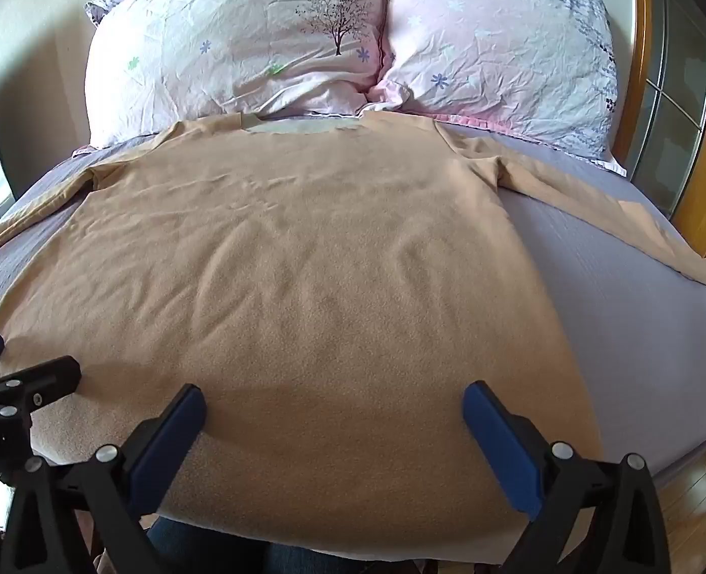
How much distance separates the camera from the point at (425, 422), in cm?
10.9 cm
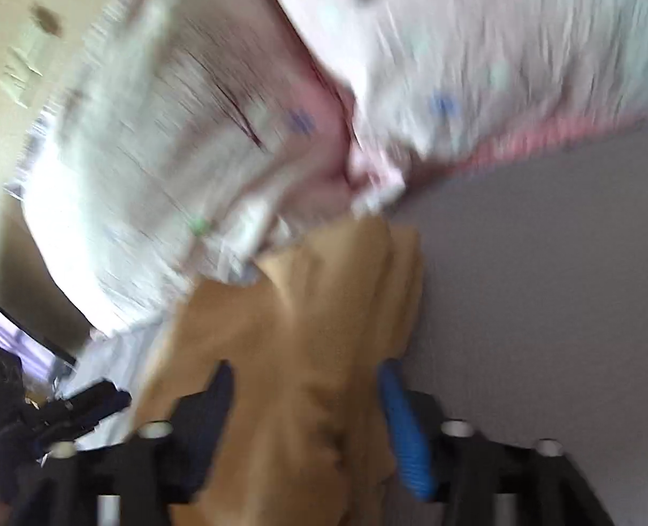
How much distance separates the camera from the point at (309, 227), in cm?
28.7 cm
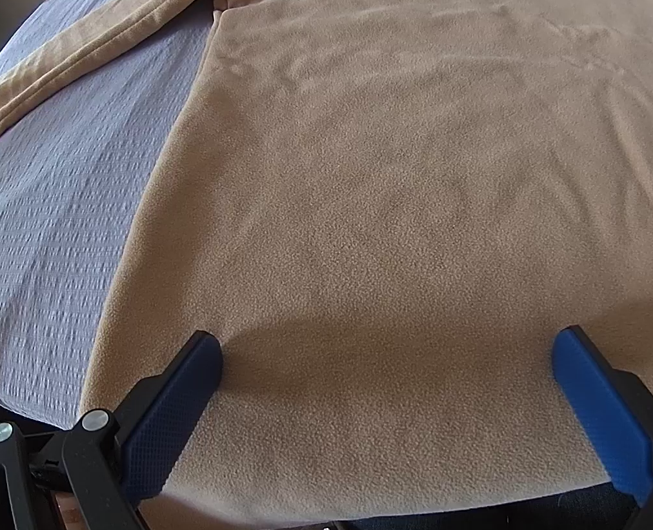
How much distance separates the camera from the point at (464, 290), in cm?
11.4 cm
